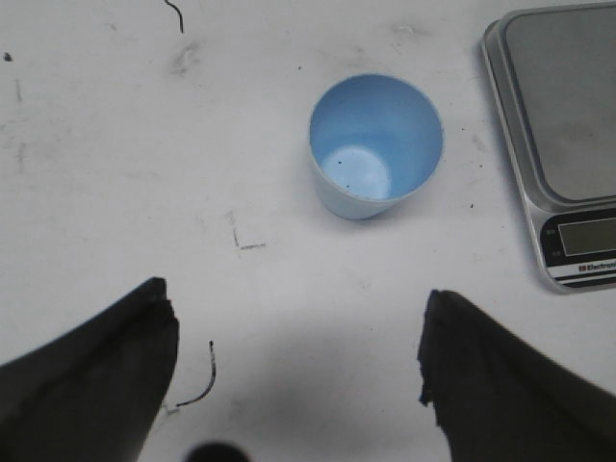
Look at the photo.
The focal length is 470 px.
Q1. Could you work out the distance between the surface at 260,343 and the surface at 177,447? Answer in inches.
A1. 3.0

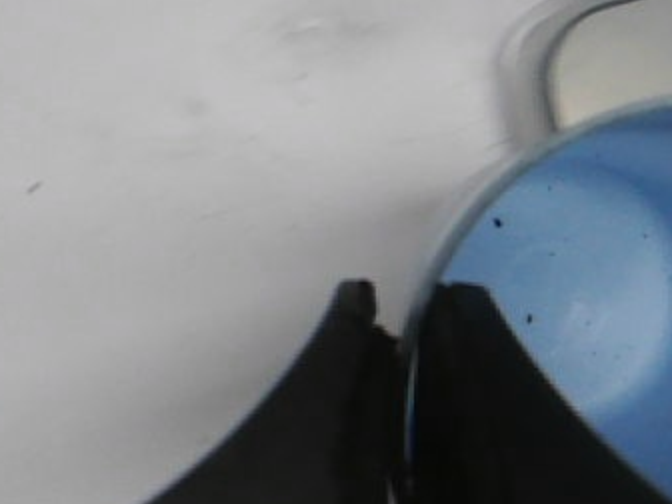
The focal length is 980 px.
Q2. Could you work out the distance between the surface at 289,239 and the surface at 423,485? Answer in inches.
A2. 7.3

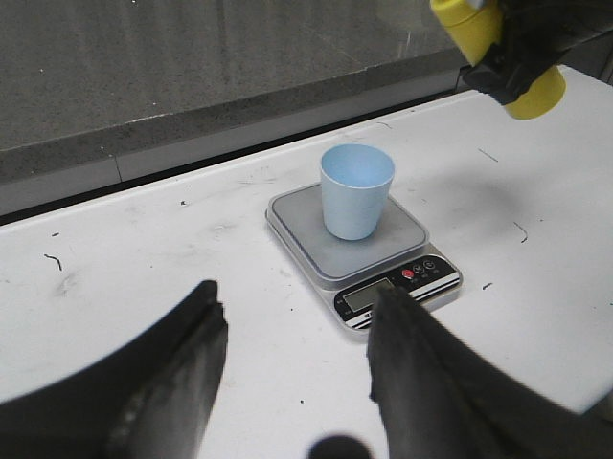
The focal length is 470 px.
Q3. Could you work out the distance between the surface at 200,425 and the surface at 75,150? Answer in inches.
A3. 20.7

